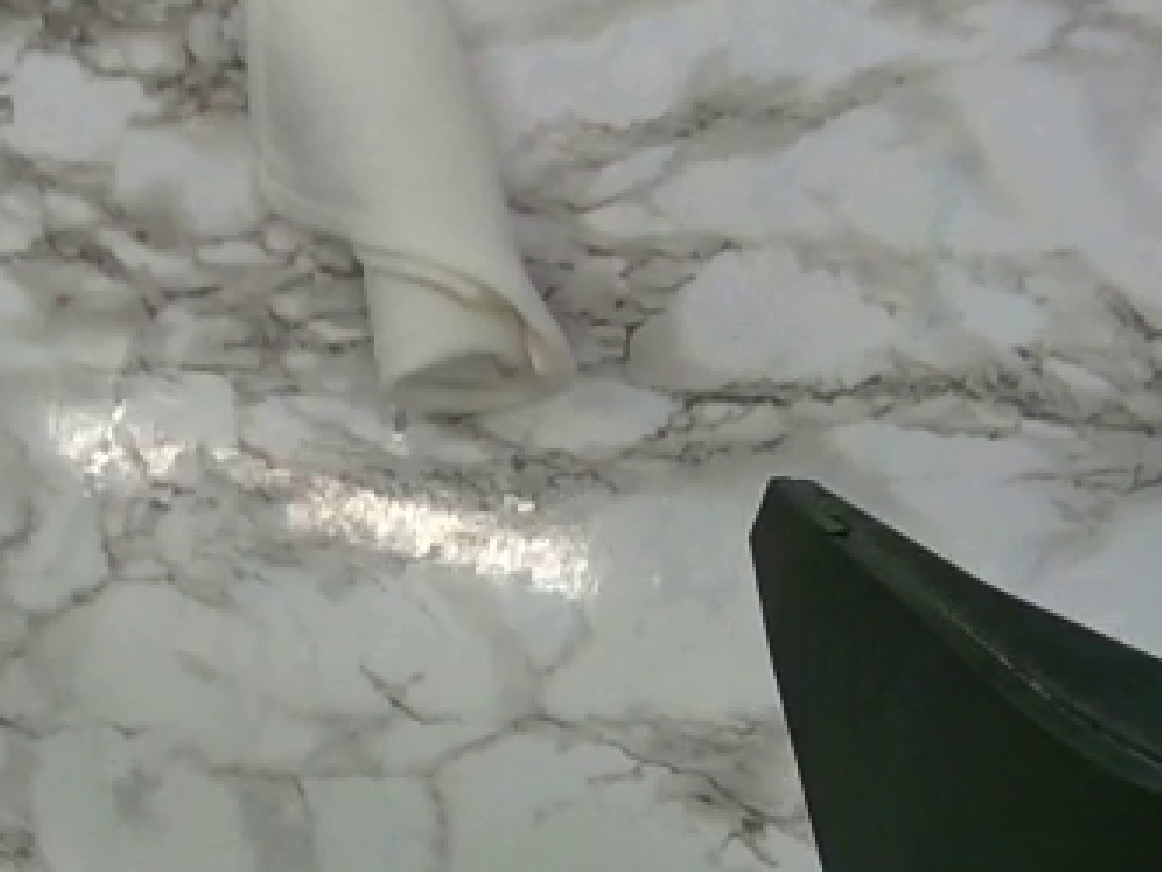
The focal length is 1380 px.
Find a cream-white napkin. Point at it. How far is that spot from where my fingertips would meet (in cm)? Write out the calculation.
Where the fingertips would meet: at (359, 518), depth ≈ 14.9 cm
Cream-white napkin: at (372, 127), depth ≈ 42.8 cm
Ahead = object depth - fingertip depth = 42.8 - 14.9 = 27.9 cm
Right of the fingertips ≈ -0.7 cm
Down from the fingertips ≈ -8.4 cm
Straight-line distance = √(ahead² + right² + down²) = √(27.9² + (-0.7)² + (-8.4)²) = 29.1 cm
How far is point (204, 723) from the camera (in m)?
0.427
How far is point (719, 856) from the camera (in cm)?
38.0
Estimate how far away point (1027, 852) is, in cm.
8.4
